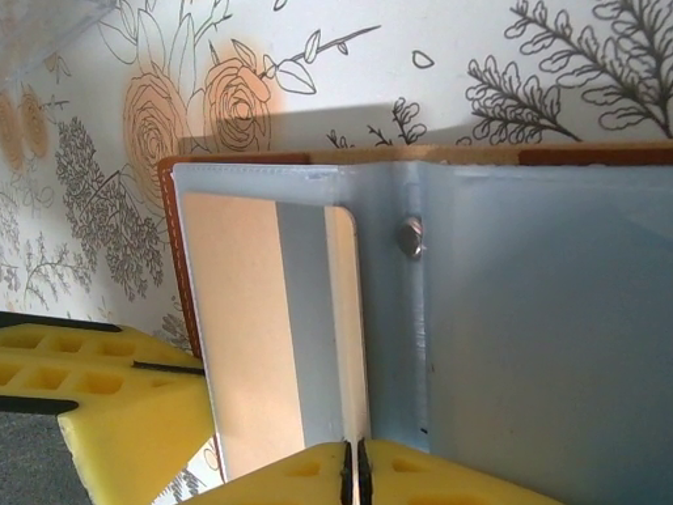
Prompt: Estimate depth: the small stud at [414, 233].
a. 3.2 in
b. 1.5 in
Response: a. 3.2 in

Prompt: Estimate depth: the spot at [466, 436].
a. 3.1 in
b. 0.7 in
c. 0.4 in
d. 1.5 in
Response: a. 3.1 in

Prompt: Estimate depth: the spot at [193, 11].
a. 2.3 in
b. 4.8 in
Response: b. 4.8 in

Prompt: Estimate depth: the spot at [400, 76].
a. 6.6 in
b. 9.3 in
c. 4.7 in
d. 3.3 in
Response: d. 3.3 in

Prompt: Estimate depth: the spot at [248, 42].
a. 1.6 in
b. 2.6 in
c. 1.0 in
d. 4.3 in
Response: d. 4.3 in

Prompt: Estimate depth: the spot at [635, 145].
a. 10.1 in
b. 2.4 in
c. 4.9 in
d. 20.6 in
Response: b. 2.4 in

